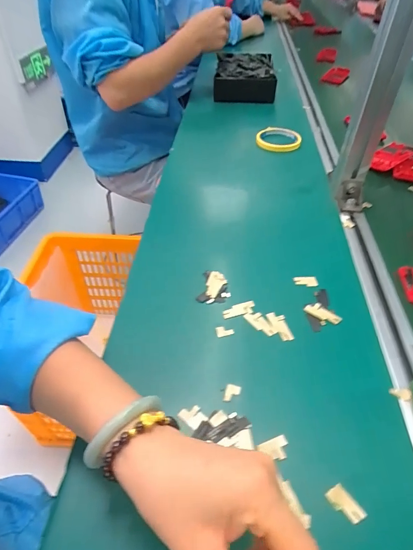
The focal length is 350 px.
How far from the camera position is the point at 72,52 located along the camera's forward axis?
77.2cm

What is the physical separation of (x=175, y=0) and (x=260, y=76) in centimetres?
65.9

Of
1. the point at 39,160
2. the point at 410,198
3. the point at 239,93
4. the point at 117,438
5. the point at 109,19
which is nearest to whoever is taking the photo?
the point at 117,438

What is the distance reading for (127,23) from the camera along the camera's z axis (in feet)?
2.631

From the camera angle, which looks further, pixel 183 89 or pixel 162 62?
pixel 183 89

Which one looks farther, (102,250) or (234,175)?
(102,250)

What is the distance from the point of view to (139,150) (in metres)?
1.012

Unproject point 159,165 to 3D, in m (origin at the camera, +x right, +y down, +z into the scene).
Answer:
(-0.136, -0.315, 0.989)

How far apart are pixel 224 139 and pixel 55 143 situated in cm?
155.1

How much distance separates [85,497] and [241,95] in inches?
35.62

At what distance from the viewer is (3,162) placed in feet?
6.267

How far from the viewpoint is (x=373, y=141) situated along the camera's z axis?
503 millimetres

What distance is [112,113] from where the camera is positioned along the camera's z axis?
896mm

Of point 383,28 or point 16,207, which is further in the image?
point 16,207

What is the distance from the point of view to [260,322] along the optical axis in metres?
0.401

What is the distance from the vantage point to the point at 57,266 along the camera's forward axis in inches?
42.52

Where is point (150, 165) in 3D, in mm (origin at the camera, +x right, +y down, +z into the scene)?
(-161, -316, 989)

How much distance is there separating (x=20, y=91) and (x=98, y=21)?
3.620 feet

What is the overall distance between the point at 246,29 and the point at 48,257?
3.689 ft

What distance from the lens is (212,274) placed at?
448 mm

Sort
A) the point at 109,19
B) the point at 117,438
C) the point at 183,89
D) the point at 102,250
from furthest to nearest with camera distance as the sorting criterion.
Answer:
the point at 183,89
the point at 102,250
the point at 109,19
the point at 117,438

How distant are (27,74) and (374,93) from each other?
6.232 feet

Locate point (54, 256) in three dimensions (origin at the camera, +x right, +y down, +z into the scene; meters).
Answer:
(-0.462, -0.058, 1.053)
